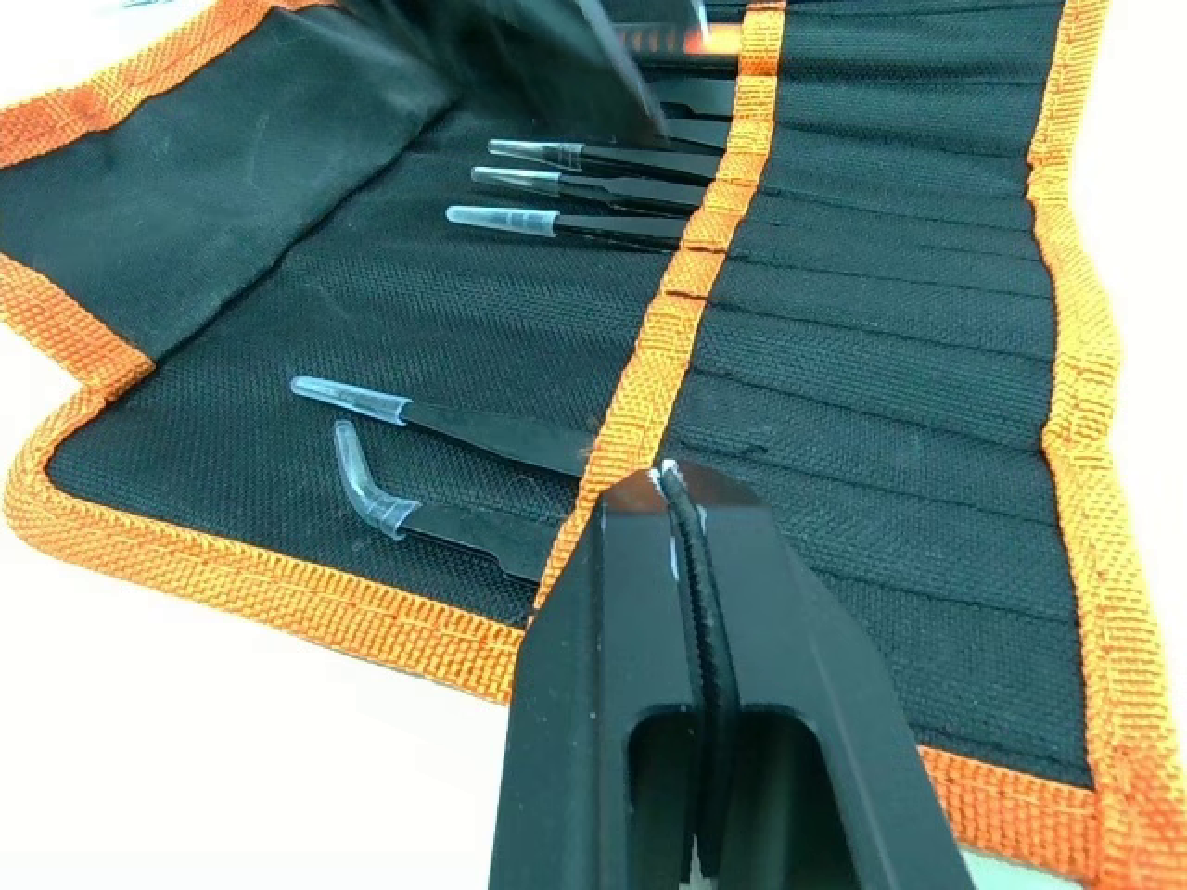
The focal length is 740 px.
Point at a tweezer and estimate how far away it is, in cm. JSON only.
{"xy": [627, 193], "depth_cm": 15.2}
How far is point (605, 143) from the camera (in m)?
0.169
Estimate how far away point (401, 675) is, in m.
0.094
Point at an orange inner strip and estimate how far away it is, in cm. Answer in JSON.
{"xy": [1132, 727], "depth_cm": 8.2}
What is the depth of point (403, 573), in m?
0.103
